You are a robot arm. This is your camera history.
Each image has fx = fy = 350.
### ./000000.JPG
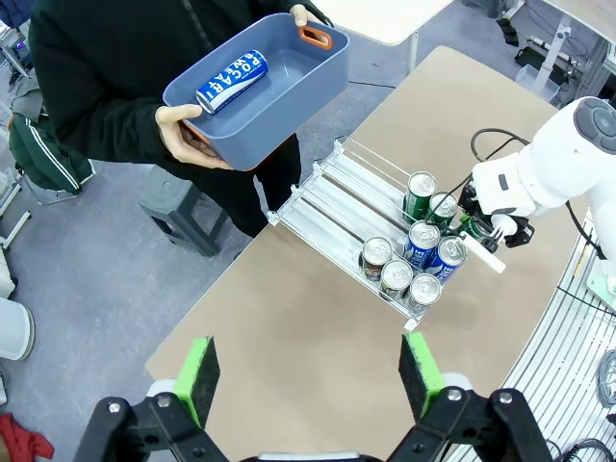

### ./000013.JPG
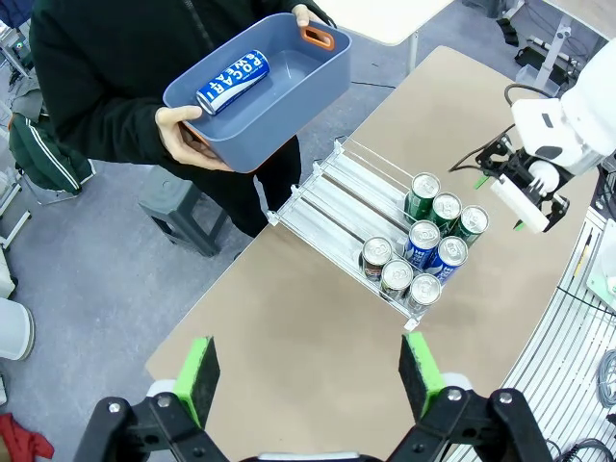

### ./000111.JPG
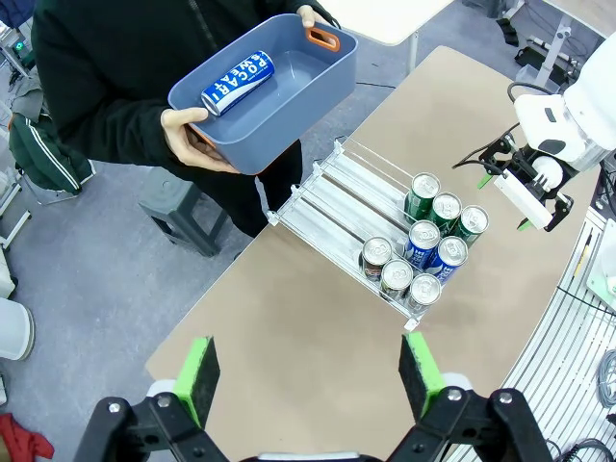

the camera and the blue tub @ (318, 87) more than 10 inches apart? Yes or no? yes
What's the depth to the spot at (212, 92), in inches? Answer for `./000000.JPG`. Maybe 21.0 inches.
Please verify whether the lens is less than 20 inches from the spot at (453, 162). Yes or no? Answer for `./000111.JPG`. no
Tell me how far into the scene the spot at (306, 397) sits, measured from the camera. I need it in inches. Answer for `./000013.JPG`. The spot at (306, 397) sits about 24.0 inches away.
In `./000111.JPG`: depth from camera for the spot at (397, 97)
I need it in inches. Roughly 33.0 inches.
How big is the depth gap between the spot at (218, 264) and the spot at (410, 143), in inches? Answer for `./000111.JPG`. 36.5 inches farther.
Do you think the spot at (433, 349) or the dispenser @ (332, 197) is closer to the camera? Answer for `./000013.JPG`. the spot at (433, 349)
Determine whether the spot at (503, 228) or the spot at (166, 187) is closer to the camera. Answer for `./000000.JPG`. The spot at (503, 228).
